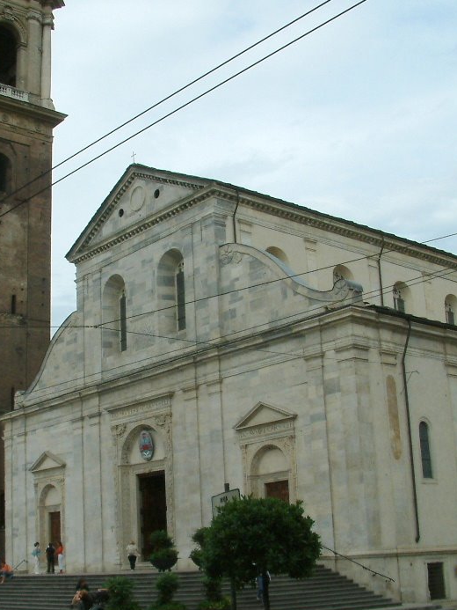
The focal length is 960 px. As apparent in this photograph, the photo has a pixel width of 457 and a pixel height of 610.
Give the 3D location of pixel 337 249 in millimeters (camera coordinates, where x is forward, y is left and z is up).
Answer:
(36422, -4072, 2083)

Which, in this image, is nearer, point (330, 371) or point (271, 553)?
point (271, 553)

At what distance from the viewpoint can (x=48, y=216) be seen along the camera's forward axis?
49510mm

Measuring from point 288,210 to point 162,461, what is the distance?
32.9 ft

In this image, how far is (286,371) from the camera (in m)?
29.9

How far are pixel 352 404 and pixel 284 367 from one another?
318 cm

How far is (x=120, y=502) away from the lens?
35.7 metres

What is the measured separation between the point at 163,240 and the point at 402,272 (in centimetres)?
967

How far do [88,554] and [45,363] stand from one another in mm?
8687

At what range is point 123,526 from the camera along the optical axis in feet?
117

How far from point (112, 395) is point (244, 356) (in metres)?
7.96

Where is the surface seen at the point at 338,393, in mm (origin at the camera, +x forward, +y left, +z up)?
(27940, -3160, -2520)

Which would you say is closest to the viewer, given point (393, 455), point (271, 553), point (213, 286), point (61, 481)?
point (271, 553)

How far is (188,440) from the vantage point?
33098mm

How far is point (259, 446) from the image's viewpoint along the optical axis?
30.4m

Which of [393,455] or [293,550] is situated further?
[393,455]

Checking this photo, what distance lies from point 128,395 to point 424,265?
42.4 feet

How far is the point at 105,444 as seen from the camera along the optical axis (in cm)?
3713

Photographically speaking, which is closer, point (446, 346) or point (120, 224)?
point (446, 346)

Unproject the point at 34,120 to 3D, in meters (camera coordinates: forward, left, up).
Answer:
(50.56, 10.27, 9.78)

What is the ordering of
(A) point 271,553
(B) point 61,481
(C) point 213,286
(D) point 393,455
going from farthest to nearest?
(B) point 61,481 > (C) point 213,286 > (D) point 393,455 > (A) point 271,553

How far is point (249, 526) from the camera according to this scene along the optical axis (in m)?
12.2

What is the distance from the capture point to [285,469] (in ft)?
97.2
